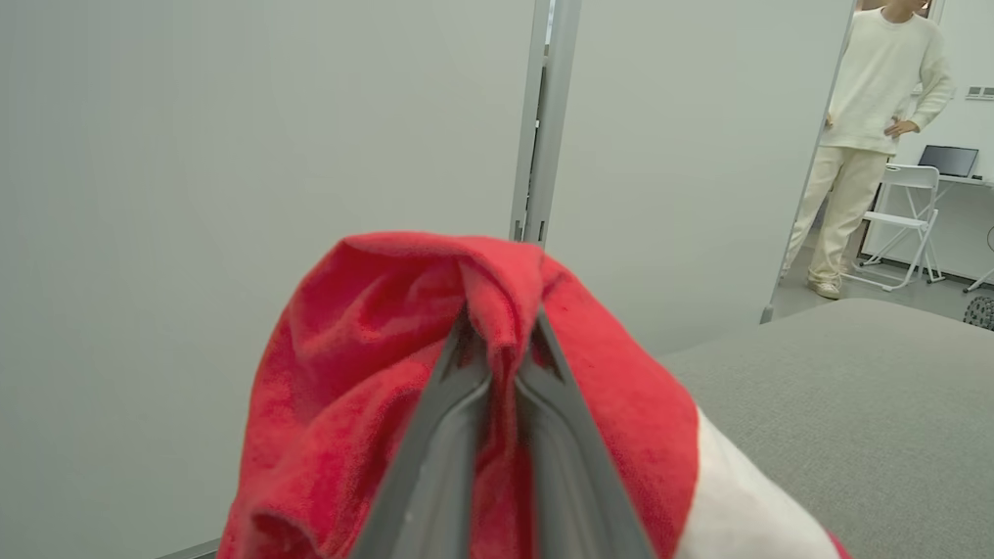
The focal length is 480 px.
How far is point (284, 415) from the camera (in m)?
0.117
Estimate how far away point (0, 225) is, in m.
0.405
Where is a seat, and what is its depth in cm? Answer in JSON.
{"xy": [914, 178], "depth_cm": 252.2}
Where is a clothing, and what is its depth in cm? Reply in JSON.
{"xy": [849, 170], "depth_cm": 240.9}
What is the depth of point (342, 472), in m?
0.090
